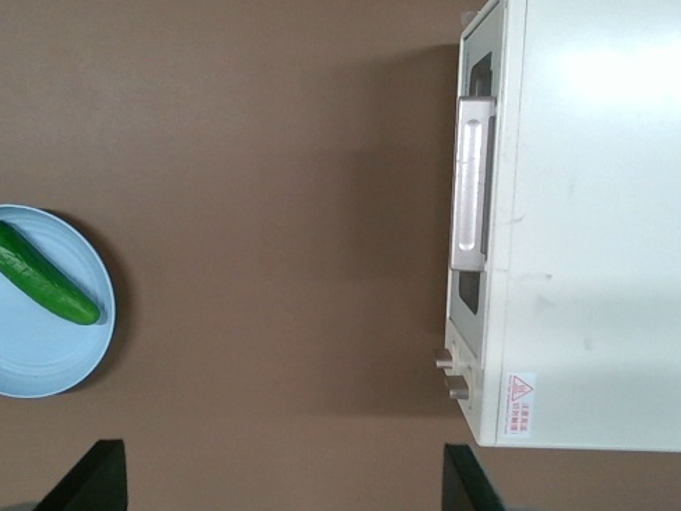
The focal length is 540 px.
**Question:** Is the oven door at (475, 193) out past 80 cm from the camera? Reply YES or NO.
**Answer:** NO.

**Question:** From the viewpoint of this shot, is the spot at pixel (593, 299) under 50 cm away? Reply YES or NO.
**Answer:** YES.

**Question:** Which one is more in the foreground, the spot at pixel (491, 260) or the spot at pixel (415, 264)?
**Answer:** The spot at pixel (491, 260) is closest.

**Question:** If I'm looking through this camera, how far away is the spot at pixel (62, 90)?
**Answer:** Roughly 58.5 cm.

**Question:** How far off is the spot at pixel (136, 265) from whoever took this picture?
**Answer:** About 61.7 cm from the camera.

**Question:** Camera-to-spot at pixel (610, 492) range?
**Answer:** Roughly 66.4 cm from the viewpoint.

